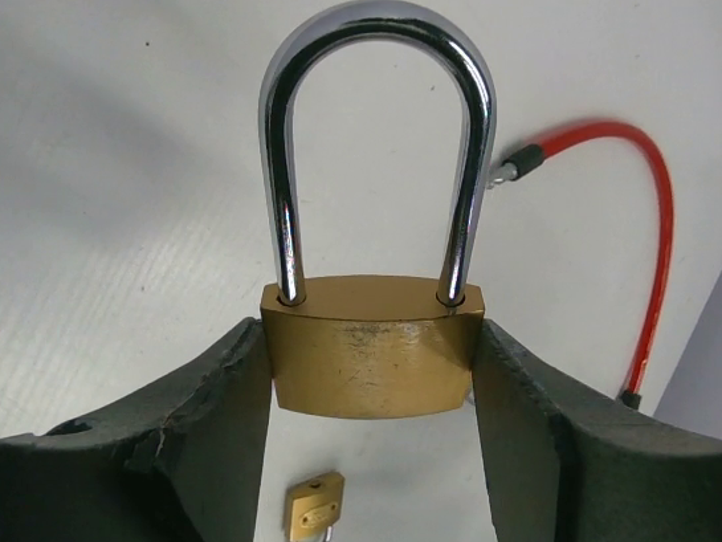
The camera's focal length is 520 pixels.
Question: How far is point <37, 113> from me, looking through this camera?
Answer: 17.5 centimetres

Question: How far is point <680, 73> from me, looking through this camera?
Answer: 46.7 centimetres

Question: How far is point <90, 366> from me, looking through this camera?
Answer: 21.1 centimetres

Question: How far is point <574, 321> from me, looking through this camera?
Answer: 47.3 centimetres

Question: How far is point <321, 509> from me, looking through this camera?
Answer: 30.8 centimetres

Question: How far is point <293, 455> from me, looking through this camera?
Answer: 29.7 centimetres

